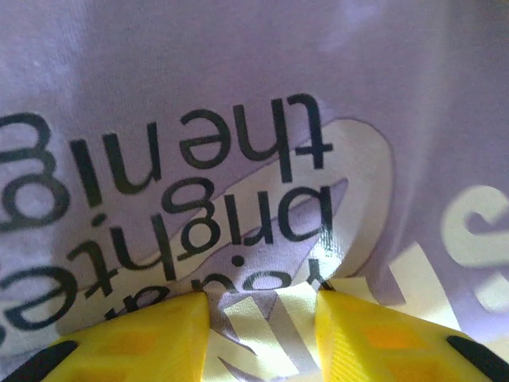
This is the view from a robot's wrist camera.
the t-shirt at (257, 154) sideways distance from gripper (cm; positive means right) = -0.1
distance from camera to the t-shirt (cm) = 7.8
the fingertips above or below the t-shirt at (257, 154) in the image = below
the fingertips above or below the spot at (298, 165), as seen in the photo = below
